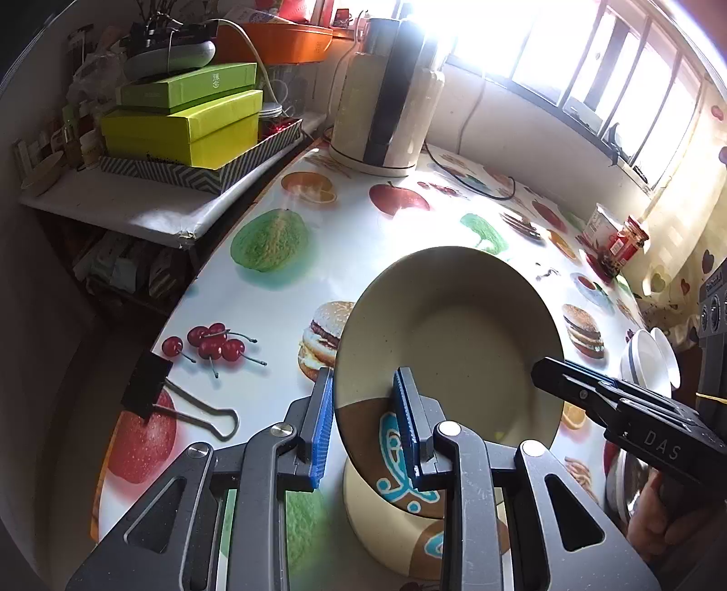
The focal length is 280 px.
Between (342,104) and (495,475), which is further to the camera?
(342,104)

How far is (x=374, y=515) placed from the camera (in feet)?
0.441

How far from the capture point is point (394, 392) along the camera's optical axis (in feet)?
0.379

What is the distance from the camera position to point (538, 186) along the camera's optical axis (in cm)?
55.3

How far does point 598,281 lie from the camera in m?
0.380

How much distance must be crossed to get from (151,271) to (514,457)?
64.5cm

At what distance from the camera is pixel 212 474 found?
0.197ft

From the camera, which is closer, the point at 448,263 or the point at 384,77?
the point at 448,263

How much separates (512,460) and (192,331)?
21.7cm

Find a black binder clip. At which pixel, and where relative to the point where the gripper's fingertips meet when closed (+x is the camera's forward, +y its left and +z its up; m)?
(150, 391), offset (0.023, 0.153, -0.028)

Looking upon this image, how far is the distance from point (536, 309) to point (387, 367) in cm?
10.6

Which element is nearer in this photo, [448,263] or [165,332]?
[448,263]

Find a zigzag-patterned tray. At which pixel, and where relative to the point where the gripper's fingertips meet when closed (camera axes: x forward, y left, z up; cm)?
(205, 171), offset (13.2, 18.3, 19.2)

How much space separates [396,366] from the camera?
4.98 inches

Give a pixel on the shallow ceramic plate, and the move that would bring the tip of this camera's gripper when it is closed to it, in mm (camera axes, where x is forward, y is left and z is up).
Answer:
(455,350), offset (10, -50, 11)

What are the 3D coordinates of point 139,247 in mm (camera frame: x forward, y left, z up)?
(457, 482, 125)

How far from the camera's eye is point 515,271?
0.153 meters

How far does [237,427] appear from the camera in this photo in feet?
0.522

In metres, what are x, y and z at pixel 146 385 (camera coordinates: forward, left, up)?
(0.154, 0.158, -0.059)

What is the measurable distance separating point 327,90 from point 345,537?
720mm
